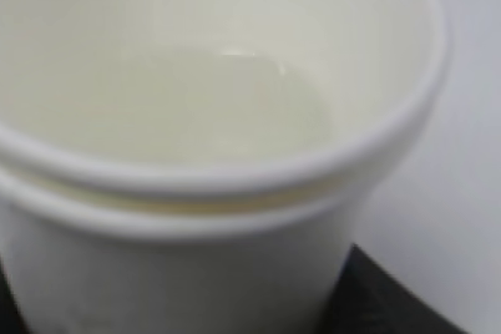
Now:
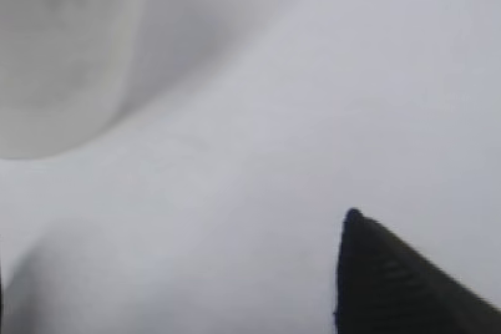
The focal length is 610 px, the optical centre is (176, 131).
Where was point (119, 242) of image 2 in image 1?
out of view
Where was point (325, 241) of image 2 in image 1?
out of view
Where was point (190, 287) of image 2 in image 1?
out of view
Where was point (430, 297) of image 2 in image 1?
on the gripper
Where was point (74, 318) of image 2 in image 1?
out of view
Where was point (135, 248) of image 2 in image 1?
out of view
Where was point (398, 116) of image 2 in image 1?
out of view
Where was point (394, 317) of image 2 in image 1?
on the gripper
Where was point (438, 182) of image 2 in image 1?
out of view
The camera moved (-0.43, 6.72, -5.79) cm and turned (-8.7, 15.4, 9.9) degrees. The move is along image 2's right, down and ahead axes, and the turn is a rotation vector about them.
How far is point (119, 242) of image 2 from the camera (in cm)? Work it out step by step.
In image 1: out of view, so can't triangulate
Estimated depth ≈ 15.0 cm
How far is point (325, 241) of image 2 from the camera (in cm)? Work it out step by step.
In image 1: out of view, so can't triangulate
Estimated depth ≈ 15.4 cm
